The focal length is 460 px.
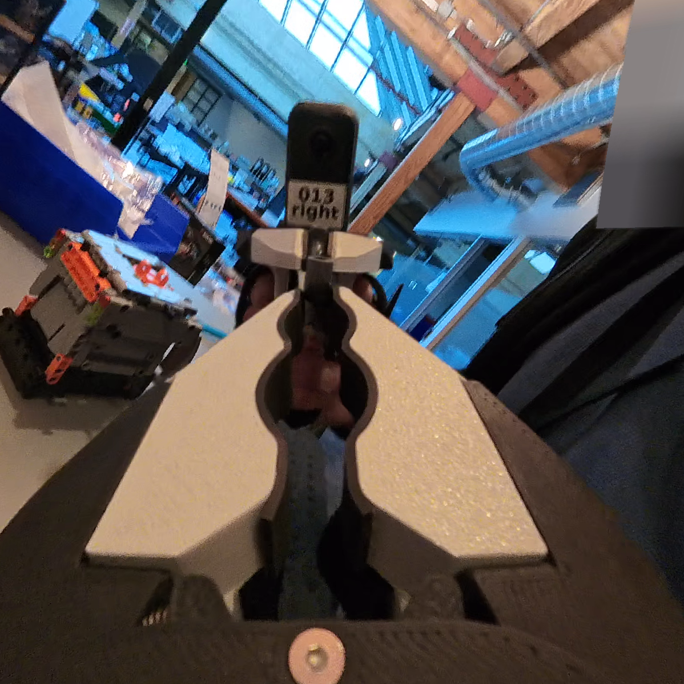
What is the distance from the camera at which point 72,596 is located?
0.186 feet

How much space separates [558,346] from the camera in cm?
36.1

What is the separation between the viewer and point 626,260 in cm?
35.7

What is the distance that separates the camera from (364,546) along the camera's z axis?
0.073 m

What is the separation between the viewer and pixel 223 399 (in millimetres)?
89

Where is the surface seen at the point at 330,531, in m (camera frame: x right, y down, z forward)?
(-0.012, 0.163, 0.394)

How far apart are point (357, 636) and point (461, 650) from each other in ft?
0.037

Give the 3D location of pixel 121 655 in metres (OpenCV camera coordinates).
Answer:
(-0.024, 0.034, 0.048)

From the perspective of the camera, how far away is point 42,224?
496 mm

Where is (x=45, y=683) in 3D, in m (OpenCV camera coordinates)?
(-0.031, 0.035, 0.046)

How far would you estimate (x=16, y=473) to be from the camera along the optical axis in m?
0.254

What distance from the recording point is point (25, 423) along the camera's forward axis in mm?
286

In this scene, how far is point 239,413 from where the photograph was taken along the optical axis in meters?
0.086

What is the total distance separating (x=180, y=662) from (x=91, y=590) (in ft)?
0.059
